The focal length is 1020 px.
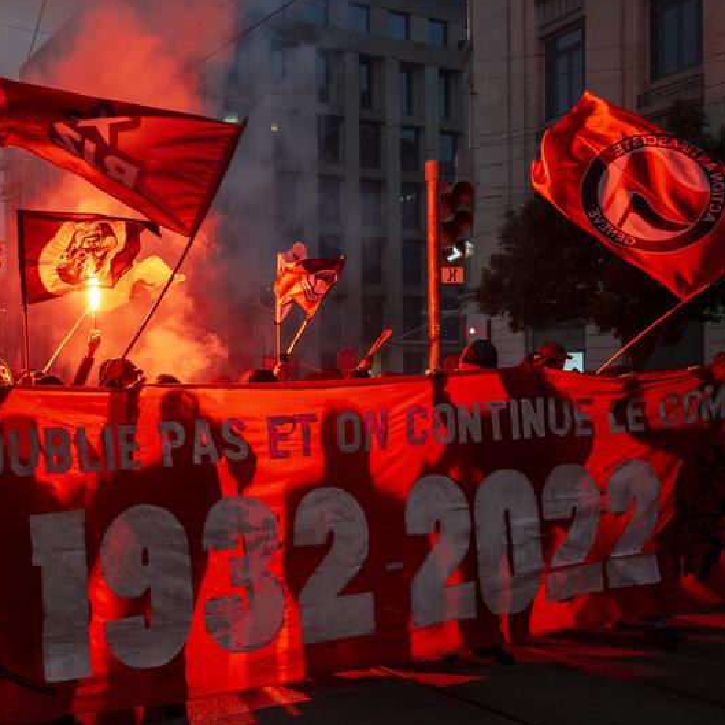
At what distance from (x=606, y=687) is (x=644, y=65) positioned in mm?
18829

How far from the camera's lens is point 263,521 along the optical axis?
469cm

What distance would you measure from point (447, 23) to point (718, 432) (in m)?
43.4

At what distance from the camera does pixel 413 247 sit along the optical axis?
46.2 meters

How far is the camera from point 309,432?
4860 millimetres

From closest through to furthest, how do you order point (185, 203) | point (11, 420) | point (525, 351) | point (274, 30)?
point (11, 420)
point (185, 203)
point (525, 351)
point (274, 30)

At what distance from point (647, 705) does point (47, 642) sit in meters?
2.63

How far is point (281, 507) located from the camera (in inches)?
187

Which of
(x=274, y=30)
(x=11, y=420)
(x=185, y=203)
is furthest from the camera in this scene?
(x=274, y=30)

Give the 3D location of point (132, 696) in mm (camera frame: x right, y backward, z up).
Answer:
(-972, -4323, -1412)

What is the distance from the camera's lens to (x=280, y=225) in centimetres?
4116

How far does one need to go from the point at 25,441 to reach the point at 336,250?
39.5m

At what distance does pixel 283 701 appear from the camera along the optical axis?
15.4ft

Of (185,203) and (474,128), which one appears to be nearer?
(185,203)

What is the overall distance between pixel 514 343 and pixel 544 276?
828 cm

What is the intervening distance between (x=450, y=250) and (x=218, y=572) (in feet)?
18.4

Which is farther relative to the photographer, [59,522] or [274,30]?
[274,30]

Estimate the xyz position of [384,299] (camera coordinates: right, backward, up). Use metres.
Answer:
(0.97, -45.20, 2.78)

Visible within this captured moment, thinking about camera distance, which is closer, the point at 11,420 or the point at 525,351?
the point at 11,420

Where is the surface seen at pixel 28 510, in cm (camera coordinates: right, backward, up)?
(-137, -423, -61)

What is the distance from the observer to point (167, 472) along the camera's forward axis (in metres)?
4.51

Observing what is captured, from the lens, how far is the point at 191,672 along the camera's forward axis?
4.45 meters

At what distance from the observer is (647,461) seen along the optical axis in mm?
5632
